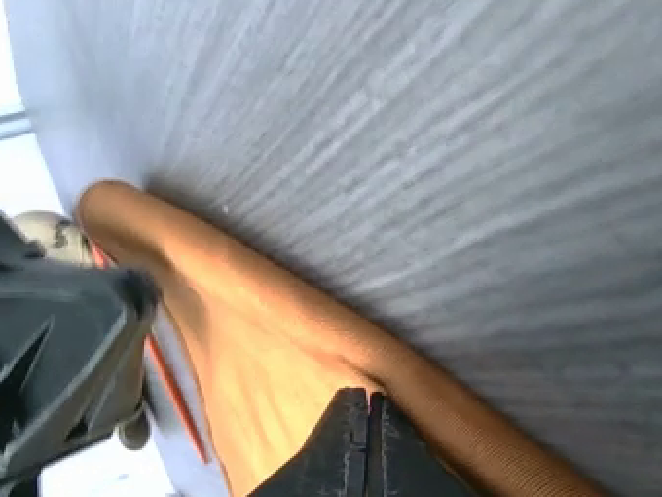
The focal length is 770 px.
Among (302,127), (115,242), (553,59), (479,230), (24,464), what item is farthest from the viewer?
(115,242)

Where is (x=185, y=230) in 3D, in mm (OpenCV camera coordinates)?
(-44, -5, 239)

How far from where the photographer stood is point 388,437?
0.112 metres

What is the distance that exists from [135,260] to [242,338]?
0.329 ft

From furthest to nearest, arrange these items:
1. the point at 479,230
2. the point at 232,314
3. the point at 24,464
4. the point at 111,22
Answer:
the point at 111,22
the point at 24,464
the point at 232,314
the point at 479,230

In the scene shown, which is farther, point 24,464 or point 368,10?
point 24,464

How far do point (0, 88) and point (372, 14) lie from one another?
817mm

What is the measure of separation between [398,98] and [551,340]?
0.042 metres

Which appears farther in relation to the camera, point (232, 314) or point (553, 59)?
point (232, 314)

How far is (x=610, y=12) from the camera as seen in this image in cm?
7.2

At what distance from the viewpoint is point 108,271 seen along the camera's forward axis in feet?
0.781

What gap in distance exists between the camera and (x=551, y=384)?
9.9cm

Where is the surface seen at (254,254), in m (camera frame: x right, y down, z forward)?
(-0.020, 0.002, 0.203)

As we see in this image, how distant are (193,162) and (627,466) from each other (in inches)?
7.01

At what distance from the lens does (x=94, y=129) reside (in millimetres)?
418

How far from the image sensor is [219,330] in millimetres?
258

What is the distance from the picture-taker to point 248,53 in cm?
16.5

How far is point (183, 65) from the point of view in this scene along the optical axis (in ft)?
0.705

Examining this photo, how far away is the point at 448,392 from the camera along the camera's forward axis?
12.0 cm

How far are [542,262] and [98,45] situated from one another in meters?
0.271

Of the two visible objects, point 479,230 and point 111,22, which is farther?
point 111,22

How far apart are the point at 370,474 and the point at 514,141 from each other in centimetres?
4.7

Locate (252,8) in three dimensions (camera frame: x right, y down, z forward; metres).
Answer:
(-0.015, -0.047, 0.155)
